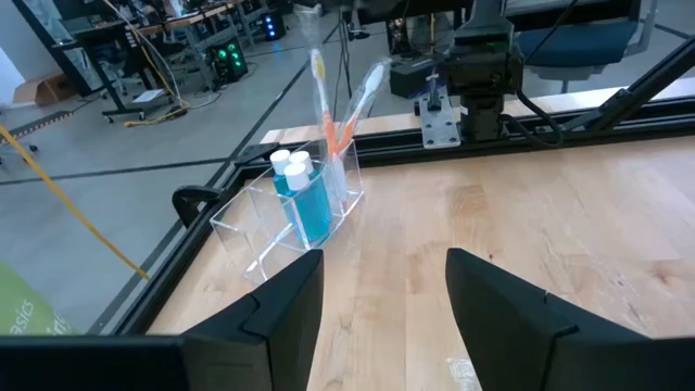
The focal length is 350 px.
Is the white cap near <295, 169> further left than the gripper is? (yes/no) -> Yes
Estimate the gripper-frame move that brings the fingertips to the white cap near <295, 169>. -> Left by 67 mm, down by 39 mm, forward by 250 mm
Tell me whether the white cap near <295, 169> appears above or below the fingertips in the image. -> Above
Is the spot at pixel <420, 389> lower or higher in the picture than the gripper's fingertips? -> Lower
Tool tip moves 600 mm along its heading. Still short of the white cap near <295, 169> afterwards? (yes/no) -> No
